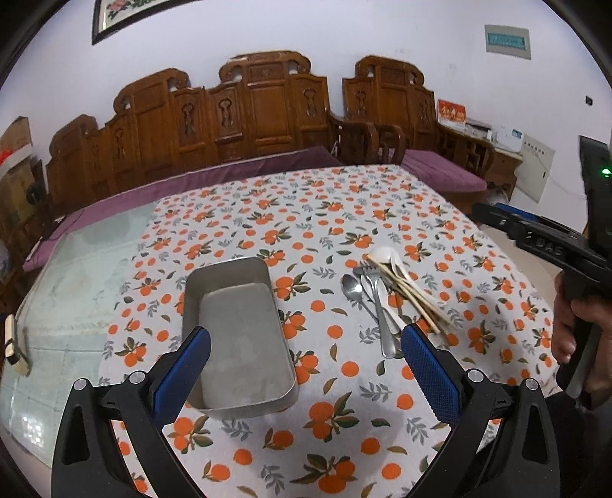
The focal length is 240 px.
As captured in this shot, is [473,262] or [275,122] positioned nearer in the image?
[473,262]

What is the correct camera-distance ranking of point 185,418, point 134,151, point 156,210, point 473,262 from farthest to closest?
point 134,151, point 156,210, point 473,262, point 185,418

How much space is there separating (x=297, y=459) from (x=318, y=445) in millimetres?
27

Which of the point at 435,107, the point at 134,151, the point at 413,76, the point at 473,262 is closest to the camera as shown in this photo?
the point at 473,262

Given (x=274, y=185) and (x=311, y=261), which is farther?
(x=274, y=185)

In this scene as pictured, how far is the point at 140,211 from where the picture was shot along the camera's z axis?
1.989 ft

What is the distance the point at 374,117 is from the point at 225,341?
4.904ft

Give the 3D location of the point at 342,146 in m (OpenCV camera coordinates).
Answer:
(0.188, -0.570, 1.070)

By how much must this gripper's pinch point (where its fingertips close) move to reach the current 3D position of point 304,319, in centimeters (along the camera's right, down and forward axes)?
(-0.1, 4.7, 19.0)

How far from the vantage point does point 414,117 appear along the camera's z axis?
125.8 cm

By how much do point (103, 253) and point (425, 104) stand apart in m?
1.91

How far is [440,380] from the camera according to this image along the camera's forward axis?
0.230ft

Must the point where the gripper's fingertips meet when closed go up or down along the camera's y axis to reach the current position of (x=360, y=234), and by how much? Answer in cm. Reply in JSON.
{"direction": "up", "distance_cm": 8.8}

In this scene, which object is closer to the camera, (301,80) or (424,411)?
(424,411)

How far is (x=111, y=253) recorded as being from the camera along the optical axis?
0.46 metres

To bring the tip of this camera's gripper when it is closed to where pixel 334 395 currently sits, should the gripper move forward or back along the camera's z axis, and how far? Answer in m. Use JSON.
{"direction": "forward", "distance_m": 0.108}

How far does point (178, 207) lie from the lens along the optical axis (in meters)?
0.59

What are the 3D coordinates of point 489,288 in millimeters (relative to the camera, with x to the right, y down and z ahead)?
(344, 51, 338)

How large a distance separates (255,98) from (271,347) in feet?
4.30

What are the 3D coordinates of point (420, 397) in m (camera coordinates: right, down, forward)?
(0.139, 0.164, 0.224)

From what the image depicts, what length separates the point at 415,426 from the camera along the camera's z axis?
19.7cm

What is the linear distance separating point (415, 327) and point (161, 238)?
0.56 m

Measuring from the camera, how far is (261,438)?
0.655ft

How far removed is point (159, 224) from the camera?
533mm

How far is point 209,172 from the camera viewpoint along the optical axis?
1.09 meters

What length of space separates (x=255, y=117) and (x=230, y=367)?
4.222 ft

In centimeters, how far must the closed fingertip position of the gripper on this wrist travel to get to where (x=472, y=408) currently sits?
9.8
